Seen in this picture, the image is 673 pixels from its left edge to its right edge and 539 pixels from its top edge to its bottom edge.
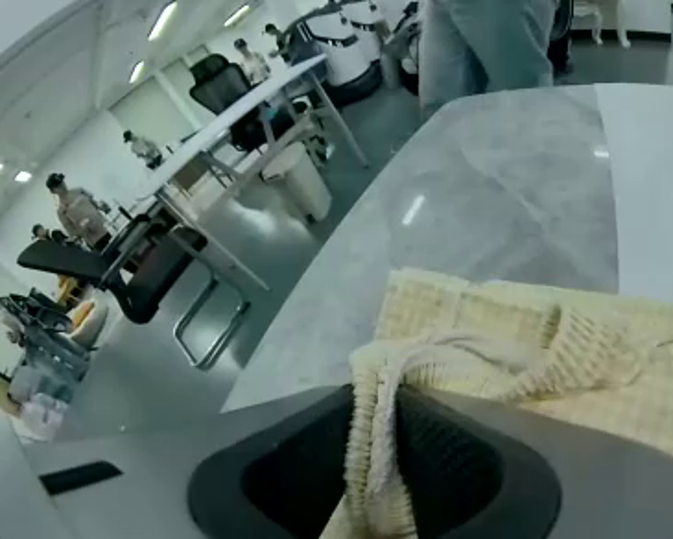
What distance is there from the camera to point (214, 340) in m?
1.544

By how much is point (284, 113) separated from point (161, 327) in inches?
73.21

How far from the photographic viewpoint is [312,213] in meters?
1.598

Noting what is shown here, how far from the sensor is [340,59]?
2506 mm

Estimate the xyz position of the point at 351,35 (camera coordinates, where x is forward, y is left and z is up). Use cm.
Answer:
(247.6, -7.2, 253.4)

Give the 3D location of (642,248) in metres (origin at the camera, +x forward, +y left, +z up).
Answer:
(0.108, -0.183, 0.010)

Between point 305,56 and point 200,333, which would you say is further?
point 305,56

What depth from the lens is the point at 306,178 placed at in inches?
58.43

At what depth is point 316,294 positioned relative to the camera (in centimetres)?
23.0

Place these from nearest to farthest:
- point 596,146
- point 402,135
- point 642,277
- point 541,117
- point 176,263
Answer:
point 642,277 < point 596,146 < point 541,117 < point 176,263 < point 402,135

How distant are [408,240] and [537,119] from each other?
0.199 metres

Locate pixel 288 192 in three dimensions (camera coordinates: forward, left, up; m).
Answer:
(1.468, 0.262, 0.406)

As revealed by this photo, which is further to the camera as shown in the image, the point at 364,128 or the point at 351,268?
the point at 364,128

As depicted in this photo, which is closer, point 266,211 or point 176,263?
point 176,263

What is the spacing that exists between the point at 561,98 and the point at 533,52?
0.542 meters

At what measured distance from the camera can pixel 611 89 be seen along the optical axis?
0.184m

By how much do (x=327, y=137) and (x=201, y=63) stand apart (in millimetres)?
1249

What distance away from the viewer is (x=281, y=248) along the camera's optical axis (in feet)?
5.663

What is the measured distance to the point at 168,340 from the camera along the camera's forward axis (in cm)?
182.3

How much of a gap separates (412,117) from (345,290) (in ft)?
7.244

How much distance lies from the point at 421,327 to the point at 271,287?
1.463 meters

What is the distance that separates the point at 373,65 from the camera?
2.817 m

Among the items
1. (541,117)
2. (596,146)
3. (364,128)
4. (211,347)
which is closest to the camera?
(596,146)
